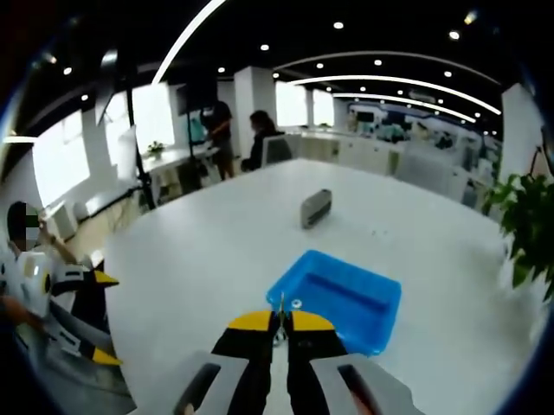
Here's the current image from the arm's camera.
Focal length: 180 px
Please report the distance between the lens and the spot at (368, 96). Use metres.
Its depth is about 4.28 meters.
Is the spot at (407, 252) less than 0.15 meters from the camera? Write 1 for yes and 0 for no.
0
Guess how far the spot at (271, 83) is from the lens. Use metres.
Estimated at 3.41 meters.
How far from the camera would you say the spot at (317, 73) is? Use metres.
Roughly 3.79 meters.
